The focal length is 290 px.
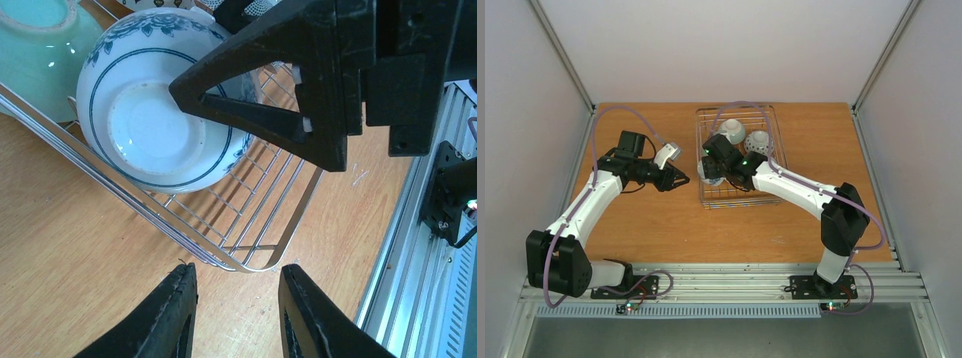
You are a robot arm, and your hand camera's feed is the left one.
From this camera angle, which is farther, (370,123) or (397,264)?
(397,264)

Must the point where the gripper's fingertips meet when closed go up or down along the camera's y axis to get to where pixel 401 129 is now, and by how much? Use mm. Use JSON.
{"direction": "up", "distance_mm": 50}

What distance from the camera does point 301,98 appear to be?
0.323 feet

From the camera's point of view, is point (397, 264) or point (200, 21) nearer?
point (200, 21)

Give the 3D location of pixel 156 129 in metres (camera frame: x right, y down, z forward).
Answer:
(-0.040, -0.023, 0.145)

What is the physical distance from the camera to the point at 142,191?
0.578 ft

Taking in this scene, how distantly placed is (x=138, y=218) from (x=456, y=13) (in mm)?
262

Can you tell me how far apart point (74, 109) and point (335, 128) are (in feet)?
0.741

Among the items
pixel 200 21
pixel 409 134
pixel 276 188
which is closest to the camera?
pixel 409 134

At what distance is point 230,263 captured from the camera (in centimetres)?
18.3

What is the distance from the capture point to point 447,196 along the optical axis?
1.530 ft

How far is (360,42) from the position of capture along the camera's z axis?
0.243 ft

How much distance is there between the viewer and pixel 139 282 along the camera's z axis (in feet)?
0.836

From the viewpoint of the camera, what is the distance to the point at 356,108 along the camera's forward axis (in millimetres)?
91

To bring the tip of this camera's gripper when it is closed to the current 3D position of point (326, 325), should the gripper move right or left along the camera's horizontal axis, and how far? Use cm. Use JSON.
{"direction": "right", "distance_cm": 1.8}

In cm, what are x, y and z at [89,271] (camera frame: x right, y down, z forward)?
(-12.3, 7.9, 24.2)

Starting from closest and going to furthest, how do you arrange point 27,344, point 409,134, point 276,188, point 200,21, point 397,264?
point 409,134
point 200,21
point 27,344
point 276,188
point 397,264

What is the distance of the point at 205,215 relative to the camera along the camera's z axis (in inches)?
11.90

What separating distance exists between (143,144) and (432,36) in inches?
4.84

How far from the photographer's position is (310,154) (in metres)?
0.117

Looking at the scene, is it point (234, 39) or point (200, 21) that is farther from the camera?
point (200, 21)

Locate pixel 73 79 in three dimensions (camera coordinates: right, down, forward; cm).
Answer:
(-12.7, -7.6, 22.5)

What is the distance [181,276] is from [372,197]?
396 millimetres

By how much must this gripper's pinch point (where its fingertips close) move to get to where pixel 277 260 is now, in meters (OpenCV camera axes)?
(0.026, 0.020, 0.092)

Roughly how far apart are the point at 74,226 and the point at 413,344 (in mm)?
401

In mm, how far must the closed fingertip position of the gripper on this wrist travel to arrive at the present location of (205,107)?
73

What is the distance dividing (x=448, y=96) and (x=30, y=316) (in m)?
0.794
